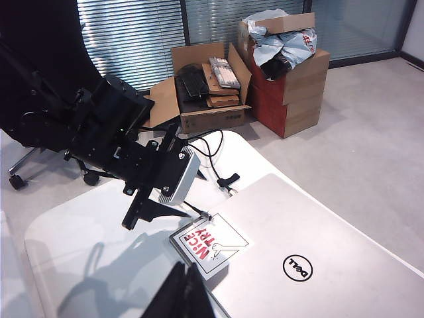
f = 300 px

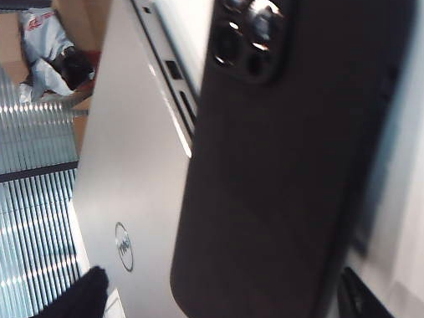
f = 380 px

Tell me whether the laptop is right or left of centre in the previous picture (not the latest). right
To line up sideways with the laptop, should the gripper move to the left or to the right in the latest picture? left
